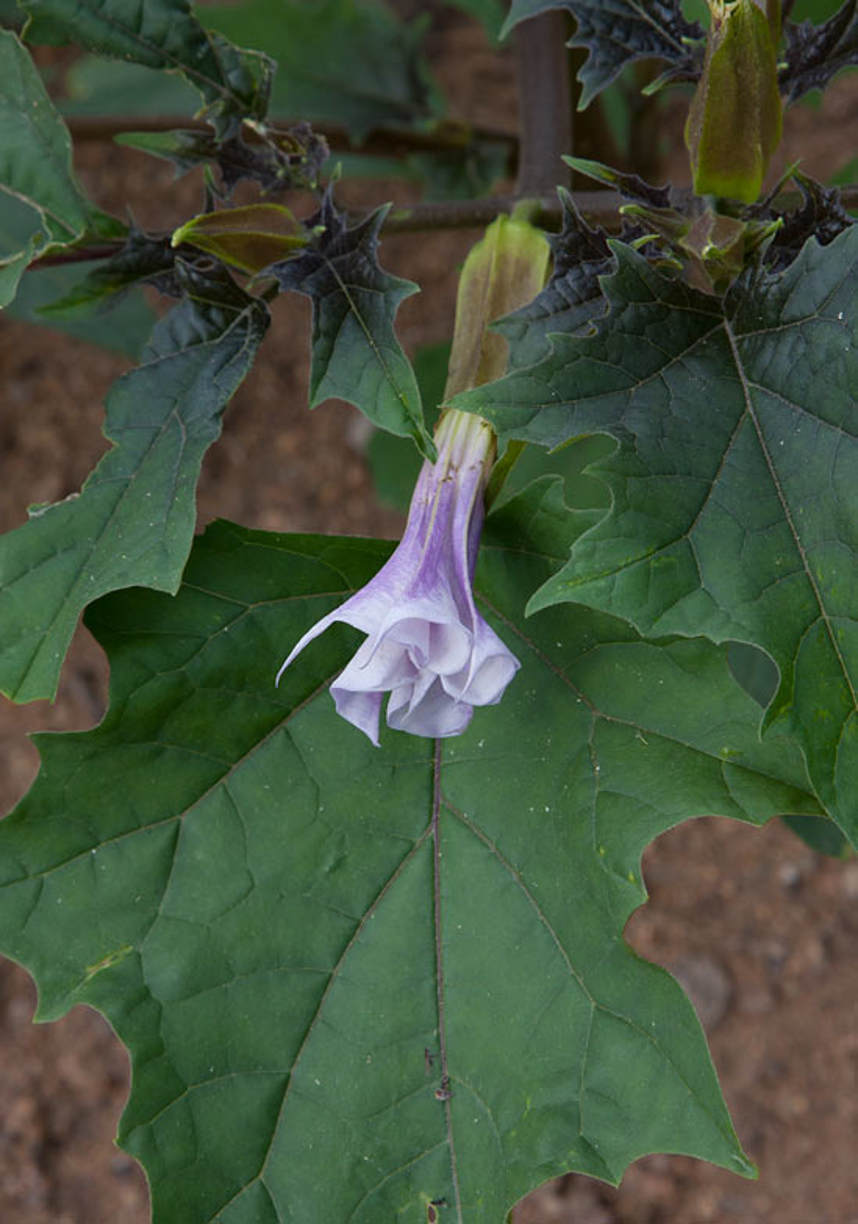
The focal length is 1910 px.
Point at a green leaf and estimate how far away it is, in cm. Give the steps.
Pixel: (357, 324)
Endpoints: (325, 196), (425, 455)
Apparent size = √((425 - 325)² + (455 - 196)²) = 278 px
True size ≈ 4.1 cm
Distance = focal length · true size / apparent size = 1910 · 4.1 / 278 = 28.2 cm
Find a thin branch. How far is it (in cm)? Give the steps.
Pixel: (332, 133)
Endpoints: (66, 121), (516, 143)
Apparent size = √((516 - 66)² + (143 - 121)²) = 451 px
True size ≈ 9.9 cm
Distance = focal length · true size / apparent size = 1910 · 9.9 / 451 = 41.9 cm
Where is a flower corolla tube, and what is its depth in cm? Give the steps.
Pixel: (427, 604)
Endpoints: (399, 729), (468, 413)
Apparent size = √((468 - 399)² + (729 - 413)²) = 323 px
True size ≈ 4.5 cm
Distance = focal length · true size / apparent size = 1910 · 4.5 / 323 = 26.6 cm
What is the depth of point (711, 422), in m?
0.269
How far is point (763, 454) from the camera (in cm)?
26.7
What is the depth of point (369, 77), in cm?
46.0
